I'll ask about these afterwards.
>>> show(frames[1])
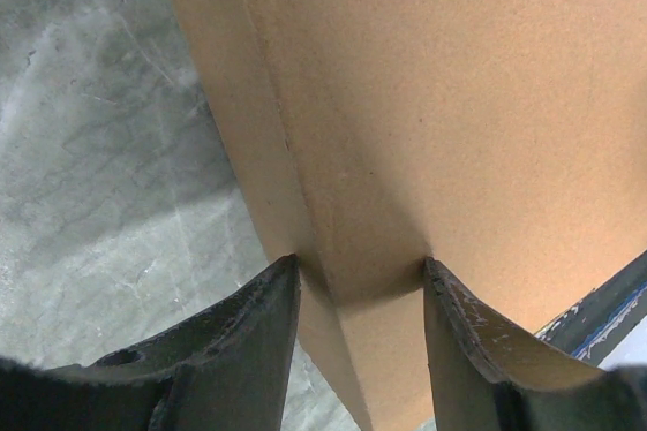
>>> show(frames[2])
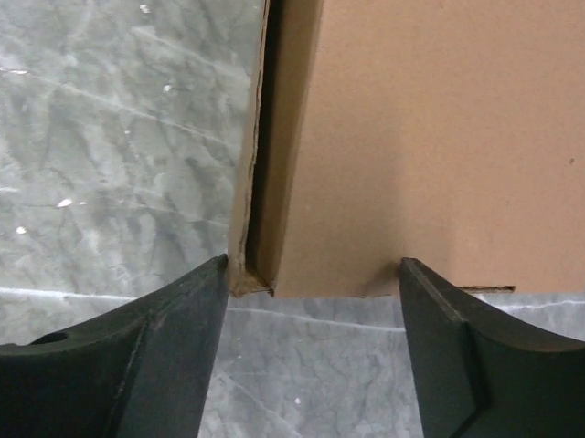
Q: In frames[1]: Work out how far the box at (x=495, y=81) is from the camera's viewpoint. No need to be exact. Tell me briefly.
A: Approximately 134 mm.
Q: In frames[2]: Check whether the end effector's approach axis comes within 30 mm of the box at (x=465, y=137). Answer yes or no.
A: No.
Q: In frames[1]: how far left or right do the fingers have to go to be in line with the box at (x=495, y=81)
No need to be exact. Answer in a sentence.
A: I'd say 36 mm to the right.
